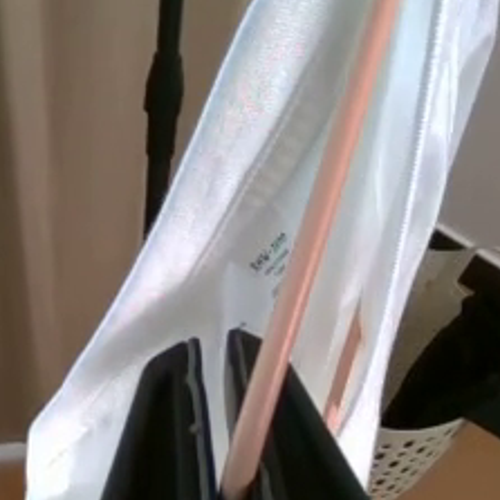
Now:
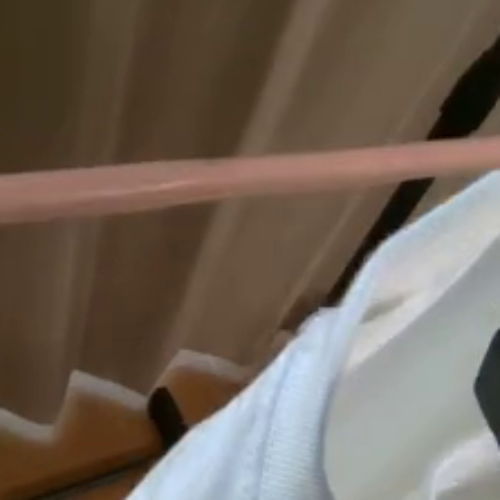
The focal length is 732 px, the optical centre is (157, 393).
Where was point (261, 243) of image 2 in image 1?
[83, 270]
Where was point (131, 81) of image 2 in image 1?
out of view
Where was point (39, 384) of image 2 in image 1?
out of view
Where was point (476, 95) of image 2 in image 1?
[165, 90]
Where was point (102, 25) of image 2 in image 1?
out of view
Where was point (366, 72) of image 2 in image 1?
[100, 98]
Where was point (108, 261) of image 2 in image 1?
out of view
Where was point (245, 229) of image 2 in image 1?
[62, 263]
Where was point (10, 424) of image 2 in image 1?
out of view
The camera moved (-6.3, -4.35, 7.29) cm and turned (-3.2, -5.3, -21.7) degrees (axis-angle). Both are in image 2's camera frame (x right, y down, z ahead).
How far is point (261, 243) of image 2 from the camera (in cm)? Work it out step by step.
Same point in image 1: (83, 270)
Lens distortion: small
Without the rotation = (83, 270) rotated by (3.2, 5.3, 21.7) degrees = (208, 223)
Shift in x = 208 - 261 = -53 px
Pixels from centre = 208 - 157 = 51 px
Depth = (focal length * move right - pixels from centre * move ahead) / shift = (732 * (-6.3) - 51 * 7.29) / (-53) = (-4611.6 - 371.79) / (-53) = -4983.39 / (-53) = 94.0 cm
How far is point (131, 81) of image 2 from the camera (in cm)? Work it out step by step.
Same point in image 1: out of view, so can't triangulate
Depth: about 66.0 cm
